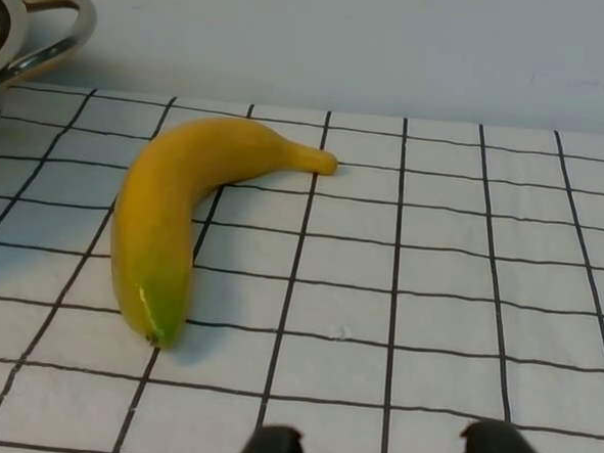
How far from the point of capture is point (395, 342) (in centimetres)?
39.8

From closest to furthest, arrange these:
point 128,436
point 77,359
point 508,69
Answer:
point 128,436
point 77,359
point 508,69

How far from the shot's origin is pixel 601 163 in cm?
54.9

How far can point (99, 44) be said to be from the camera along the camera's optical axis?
1.906 feet

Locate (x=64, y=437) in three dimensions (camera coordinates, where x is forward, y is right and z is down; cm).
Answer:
(34.2, -8.6, 7.7)

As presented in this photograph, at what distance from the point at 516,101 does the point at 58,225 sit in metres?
0.288

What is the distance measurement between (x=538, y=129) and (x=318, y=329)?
252 millimetres

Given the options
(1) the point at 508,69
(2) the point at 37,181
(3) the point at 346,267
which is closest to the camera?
(3) the point at 346,267

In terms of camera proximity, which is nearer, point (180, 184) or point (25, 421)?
point (25, 421)

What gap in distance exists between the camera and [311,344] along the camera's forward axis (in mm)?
394

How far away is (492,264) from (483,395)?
9.7cm

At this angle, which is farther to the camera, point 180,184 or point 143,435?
point 180,184

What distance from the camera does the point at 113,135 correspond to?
53.8 centimetres

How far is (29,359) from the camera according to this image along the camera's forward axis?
0.377 metres

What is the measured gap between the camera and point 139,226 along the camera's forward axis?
40.5 centimetres

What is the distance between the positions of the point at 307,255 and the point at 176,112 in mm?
162

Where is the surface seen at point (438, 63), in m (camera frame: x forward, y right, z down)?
(0.566, 0.084, -0.099)

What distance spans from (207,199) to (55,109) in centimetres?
13.2

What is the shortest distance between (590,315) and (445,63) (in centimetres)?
20.6

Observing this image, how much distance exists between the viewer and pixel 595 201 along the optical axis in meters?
0.510

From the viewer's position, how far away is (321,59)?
0.572 metres

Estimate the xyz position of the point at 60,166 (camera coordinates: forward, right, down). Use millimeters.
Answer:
(506, -128, -32)
